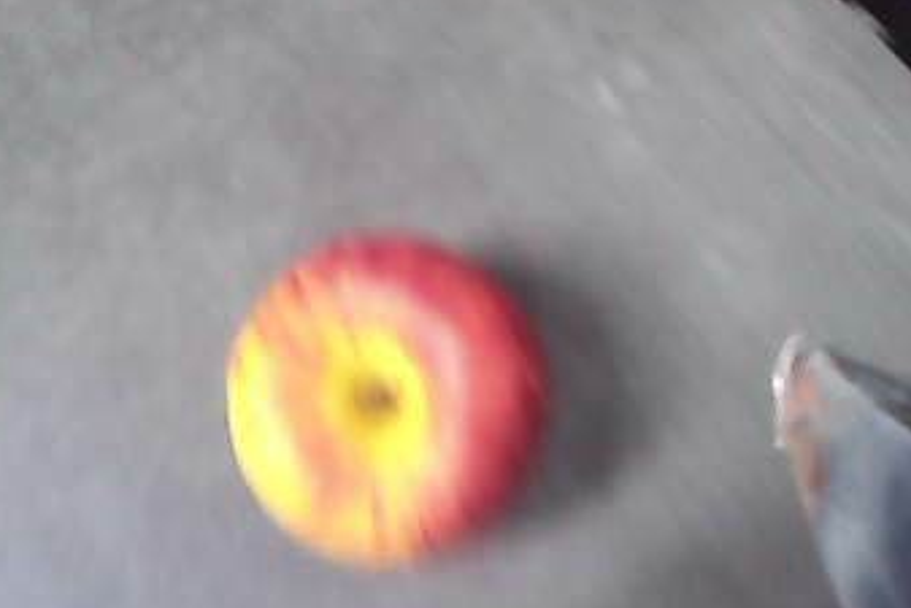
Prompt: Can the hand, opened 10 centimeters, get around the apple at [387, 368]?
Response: yes

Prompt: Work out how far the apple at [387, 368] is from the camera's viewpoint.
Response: In this image, the depth of the apple at [387, 368] is roughly 24.8 centimeters.

